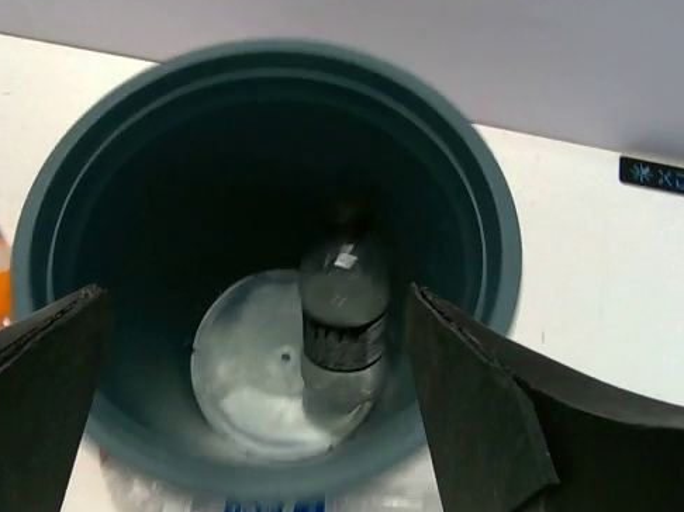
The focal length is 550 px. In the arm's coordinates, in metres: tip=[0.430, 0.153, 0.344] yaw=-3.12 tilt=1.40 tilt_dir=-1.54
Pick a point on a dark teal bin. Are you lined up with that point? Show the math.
Dark teal bin: pixel (190, 184)
Where the gripper would land if lowered vertically: (298, 462)
Offset right in the image: about -0.063 m
Offset up in the image: about 0.147 m
Image right, in the arm's axes = (cos(yaw), sin(yaw)) = (cos(-3.12), sin(-3.12)) = (-1.000, -0.022)
Image up, in the arm's axes = (-sin(yaw), cos(yaw)) = (0.022, -1.000)
Move = offset right * image right + offset up * image up = -0.063 * (-1.000, -0.022) + 0.147 * (0.022, -1.000) = (0.066, -0.146) m
New position = tip + move = (0.430, 0.153) + (0.066, -0.146) = (0.496, 0.007) m
Length of the move = sqrt(0.066^2 + (-0.146)^2) = 0.160 m
Lined up (within 0.02 m)? 0.160 >= 0.02, so no
